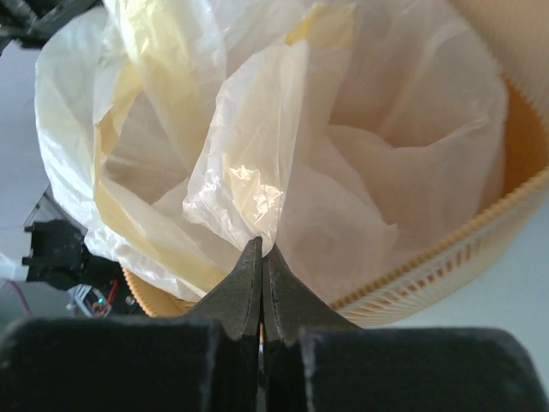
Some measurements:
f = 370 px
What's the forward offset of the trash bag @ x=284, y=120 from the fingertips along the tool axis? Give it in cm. 3.2
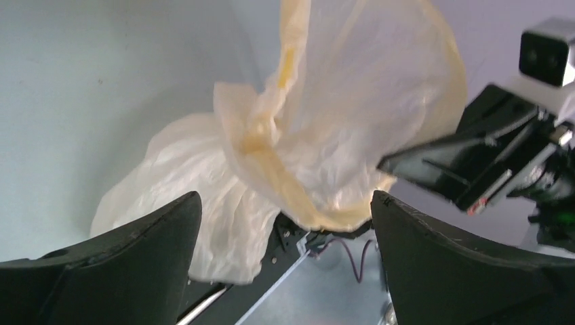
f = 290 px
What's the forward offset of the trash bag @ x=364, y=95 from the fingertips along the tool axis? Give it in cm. 12.3
